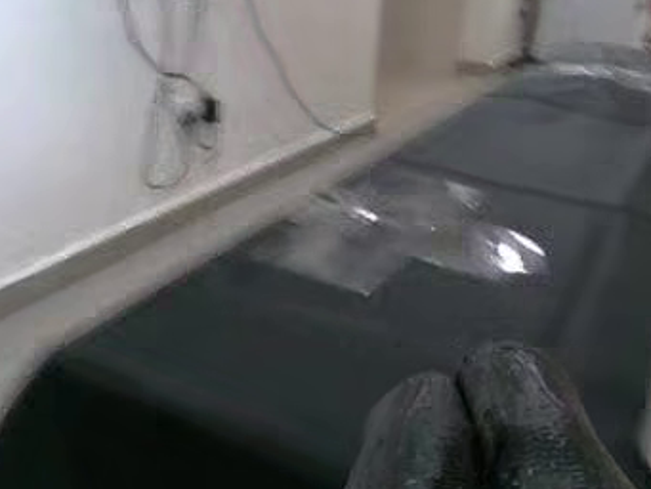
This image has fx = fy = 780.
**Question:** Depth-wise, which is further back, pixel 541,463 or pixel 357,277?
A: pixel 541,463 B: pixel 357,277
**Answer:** B

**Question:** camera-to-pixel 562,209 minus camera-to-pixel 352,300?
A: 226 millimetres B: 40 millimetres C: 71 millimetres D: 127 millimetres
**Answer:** D

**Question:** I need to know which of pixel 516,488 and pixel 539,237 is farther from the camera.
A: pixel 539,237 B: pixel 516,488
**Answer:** A

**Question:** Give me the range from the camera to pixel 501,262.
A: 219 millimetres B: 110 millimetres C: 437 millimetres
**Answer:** C

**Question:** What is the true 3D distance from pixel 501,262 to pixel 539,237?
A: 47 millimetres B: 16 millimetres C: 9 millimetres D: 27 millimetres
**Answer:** A

